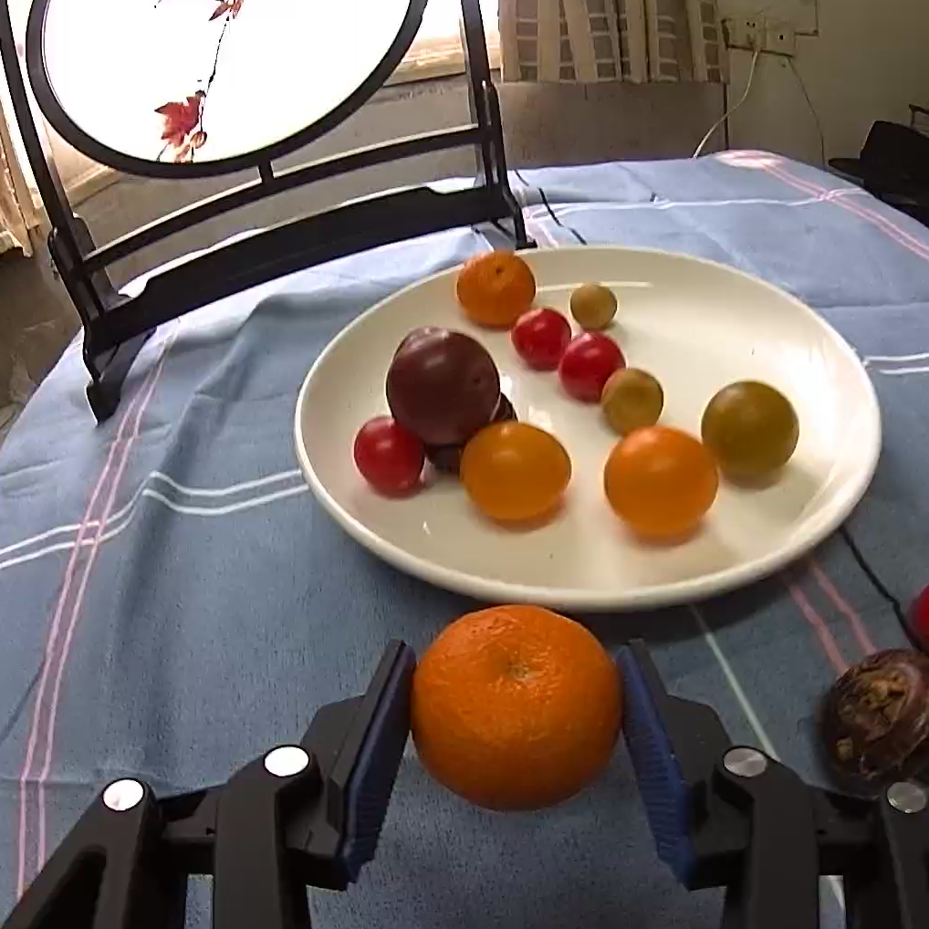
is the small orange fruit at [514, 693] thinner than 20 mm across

nope

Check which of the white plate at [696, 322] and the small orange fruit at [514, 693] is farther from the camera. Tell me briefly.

The white plate.

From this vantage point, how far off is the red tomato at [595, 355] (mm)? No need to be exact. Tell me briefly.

It's roughly 239 mm from the lens.

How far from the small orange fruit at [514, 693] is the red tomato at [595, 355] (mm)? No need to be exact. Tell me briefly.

That's roughly 177 mm.

